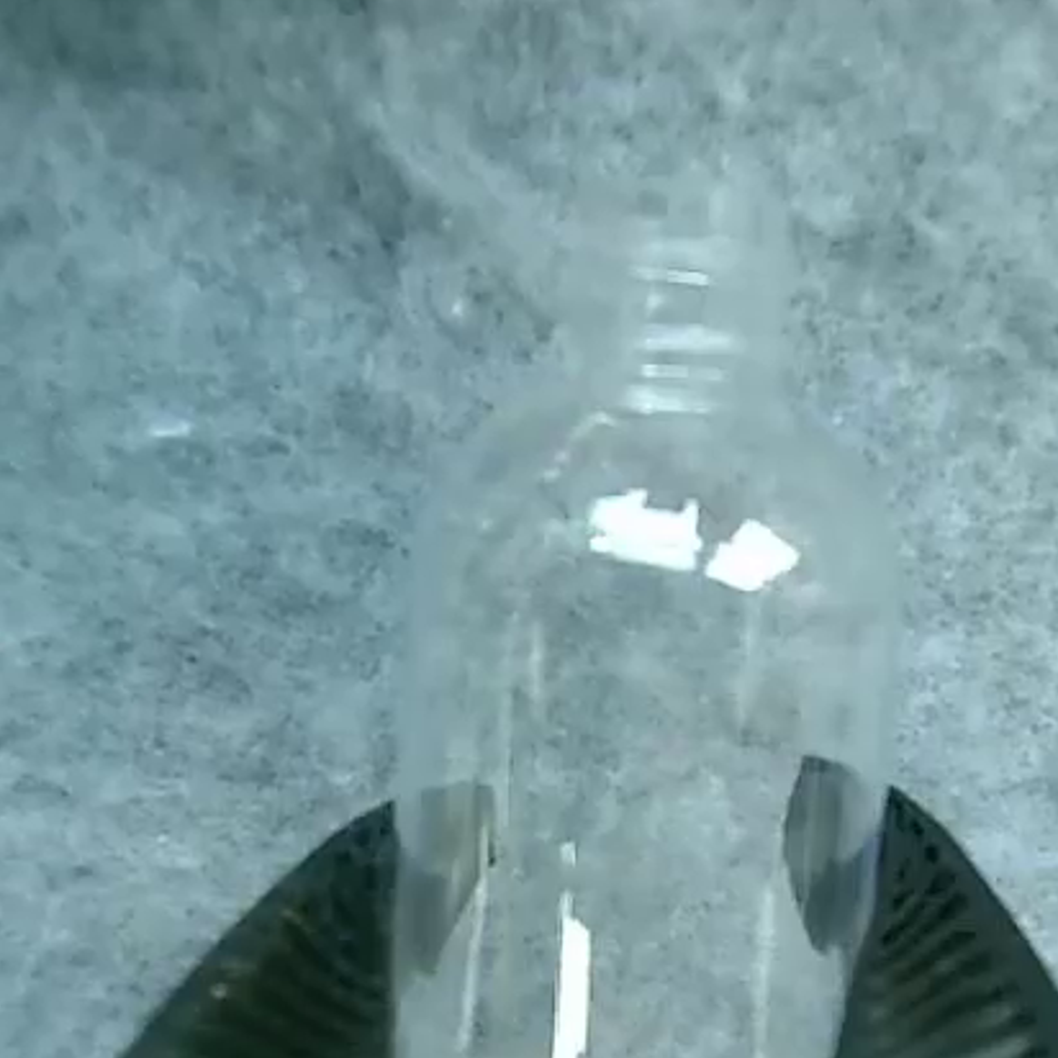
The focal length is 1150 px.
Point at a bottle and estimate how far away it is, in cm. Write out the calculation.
Pixel: (643, 763)
Edges: (408, 683), (888, 701)
Size in the image = √((888 − 408)² + (701 − 683)²) = 480 px
Real size ≈ 5.8 cm
Depth = focal length × real size ÷ size in the image = 1150 × 5.8 ÷ 480 = 13.9 cm
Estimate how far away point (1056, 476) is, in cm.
14.1
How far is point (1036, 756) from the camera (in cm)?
14.7
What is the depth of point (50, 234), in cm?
13.1
